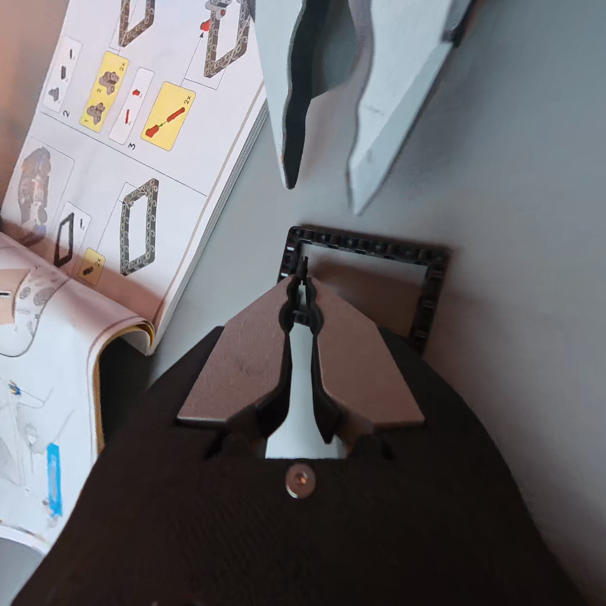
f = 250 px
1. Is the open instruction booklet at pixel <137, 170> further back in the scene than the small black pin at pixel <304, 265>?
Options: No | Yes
Yes
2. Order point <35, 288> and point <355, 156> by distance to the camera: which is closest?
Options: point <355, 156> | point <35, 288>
point <355, 156>
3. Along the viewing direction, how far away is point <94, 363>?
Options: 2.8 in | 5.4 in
5.4 in
